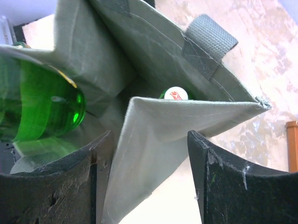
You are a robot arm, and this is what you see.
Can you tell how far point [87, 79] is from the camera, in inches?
The depth is 10.2 in.
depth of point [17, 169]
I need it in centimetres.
14.0 cm or so.
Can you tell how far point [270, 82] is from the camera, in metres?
The depth is 0.449 m.
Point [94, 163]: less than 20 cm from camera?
Yep.
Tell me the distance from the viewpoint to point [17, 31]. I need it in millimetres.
Roughly 547 mm.
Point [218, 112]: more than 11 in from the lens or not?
Nope.
